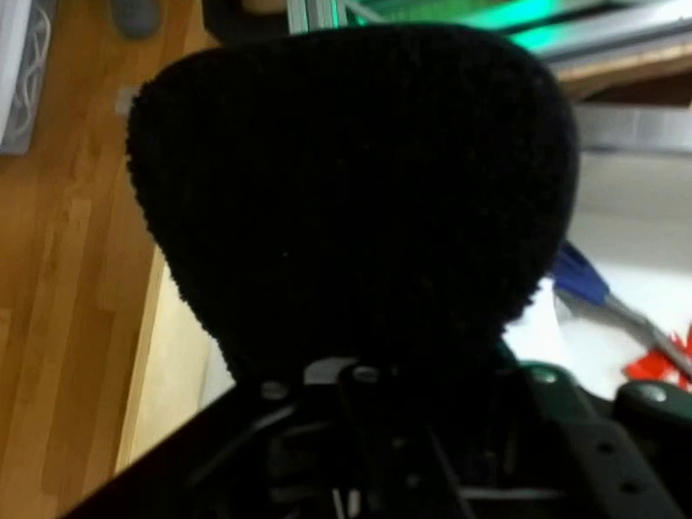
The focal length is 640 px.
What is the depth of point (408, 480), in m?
0.090
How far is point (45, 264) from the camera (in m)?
1.554
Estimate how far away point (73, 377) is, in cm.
149.3
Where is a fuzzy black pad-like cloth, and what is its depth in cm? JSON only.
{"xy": [352, 154], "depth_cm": 11.0}
